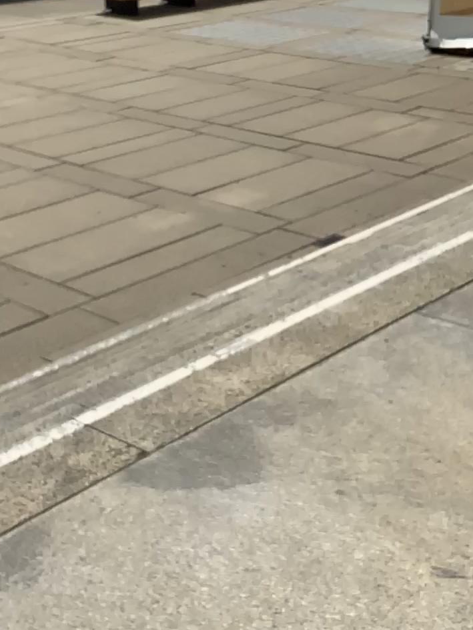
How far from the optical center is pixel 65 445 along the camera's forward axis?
3.05 metres

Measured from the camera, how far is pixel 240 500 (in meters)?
2.77

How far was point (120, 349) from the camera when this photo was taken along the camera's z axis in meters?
3.62

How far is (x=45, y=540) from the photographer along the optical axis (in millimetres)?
2630

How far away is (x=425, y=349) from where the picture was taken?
11.7 feet

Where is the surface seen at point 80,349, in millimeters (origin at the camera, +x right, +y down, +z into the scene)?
(-528, 119, 3633)

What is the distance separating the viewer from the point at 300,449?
9.84 feet

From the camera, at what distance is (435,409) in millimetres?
3186

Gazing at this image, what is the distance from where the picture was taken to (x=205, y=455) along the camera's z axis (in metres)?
3.00

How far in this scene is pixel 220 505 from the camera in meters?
2.75

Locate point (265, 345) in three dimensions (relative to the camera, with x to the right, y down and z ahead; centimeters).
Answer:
(10, 10, 361)
